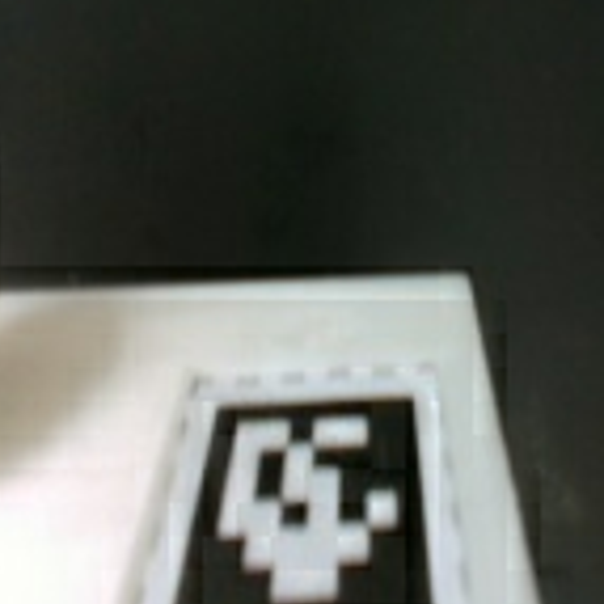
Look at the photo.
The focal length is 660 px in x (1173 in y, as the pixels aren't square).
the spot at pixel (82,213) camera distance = 138 millimeters
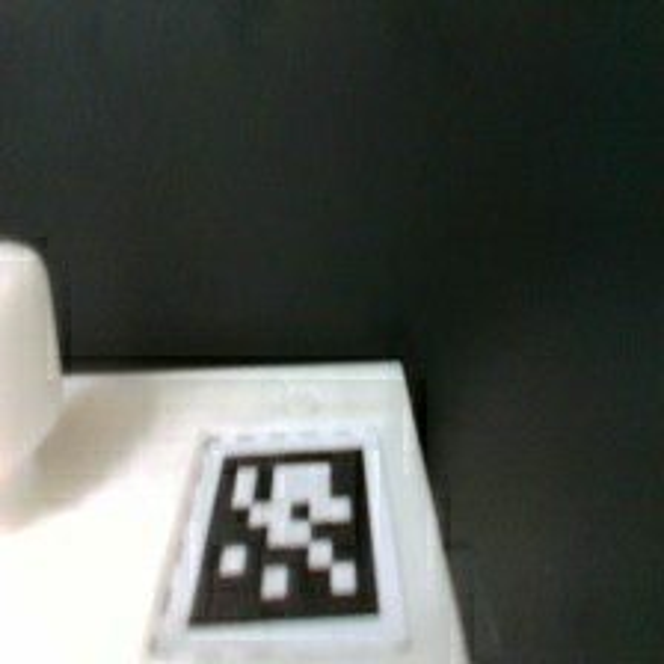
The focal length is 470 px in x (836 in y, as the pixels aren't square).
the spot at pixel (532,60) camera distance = 85 millimeters
